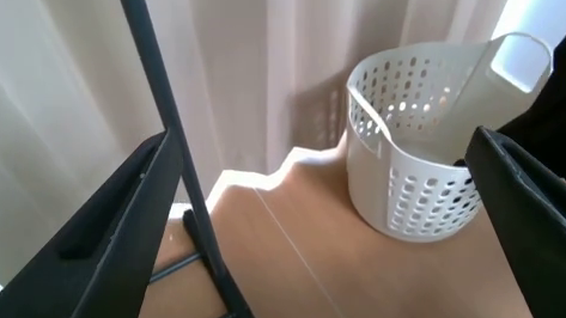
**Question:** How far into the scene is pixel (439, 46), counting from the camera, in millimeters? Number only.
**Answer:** 897

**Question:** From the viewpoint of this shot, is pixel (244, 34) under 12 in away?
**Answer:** No.

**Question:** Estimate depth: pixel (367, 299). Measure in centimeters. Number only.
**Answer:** 82.7

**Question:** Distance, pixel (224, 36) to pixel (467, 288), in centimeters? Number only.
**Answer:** 73.1

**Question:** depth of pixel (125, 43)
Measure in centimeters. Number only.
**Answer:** 61.0

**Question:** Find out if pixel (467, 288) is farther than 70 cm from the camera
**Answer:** Yes.

